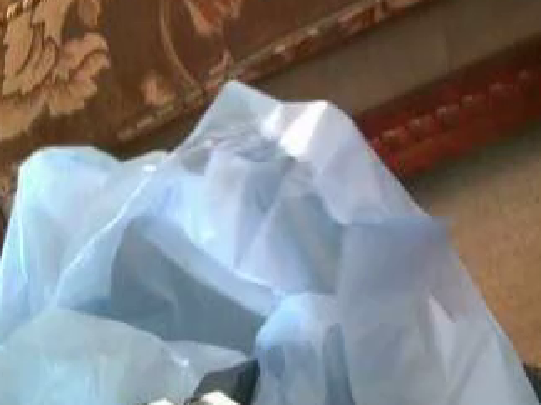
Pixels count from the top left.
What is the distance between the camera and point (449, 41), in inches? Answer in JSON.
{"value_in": 28.4}
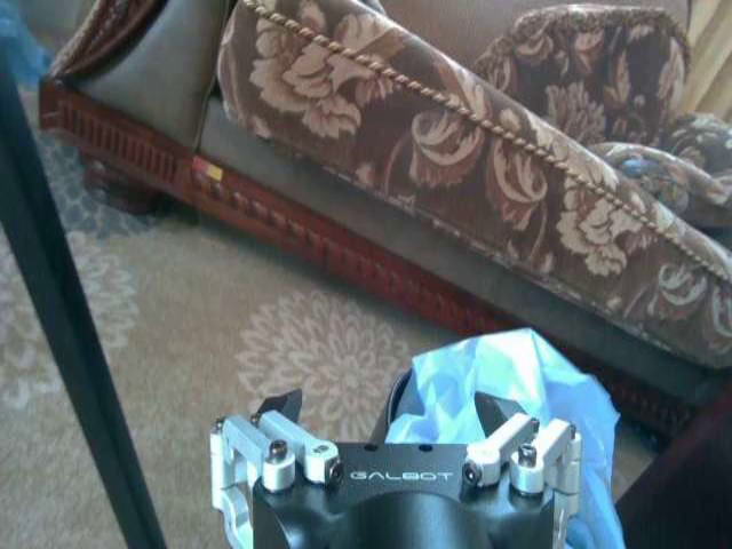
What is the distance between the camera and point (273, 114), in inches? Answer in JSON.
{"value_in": 24.8}
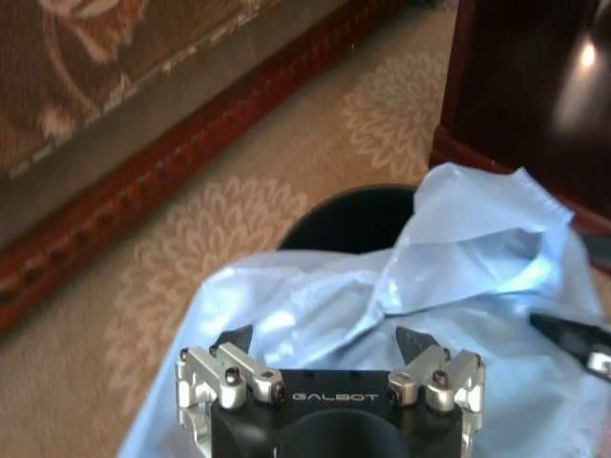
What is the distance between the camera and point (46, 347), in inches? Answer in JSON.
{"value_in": 22.2}
